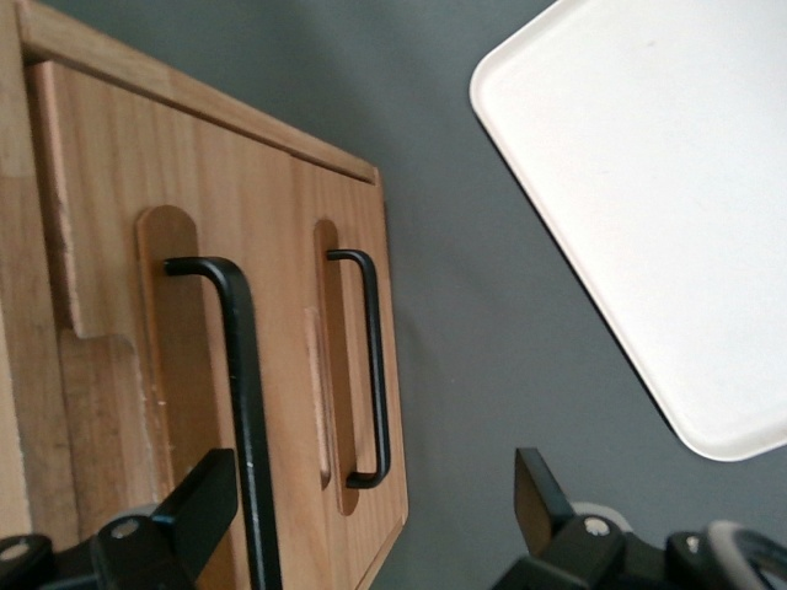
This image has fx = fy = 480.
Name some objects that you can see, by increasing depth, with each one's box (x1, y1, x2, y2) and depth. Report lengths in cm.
1. wooden cabinet: [0, 0, 407, 589], 16.8 cm
2. white tray: [471, 0, 787, 461], 37.4 cm

